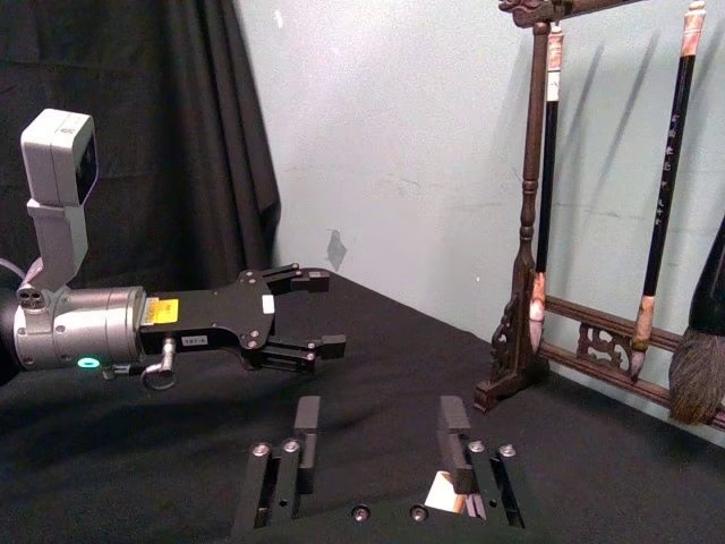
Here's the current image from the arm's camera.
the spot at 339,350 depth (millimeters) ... 333
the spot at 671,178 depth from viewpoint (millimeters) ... 280
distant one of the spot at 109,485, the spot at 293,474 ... spot at 109,485
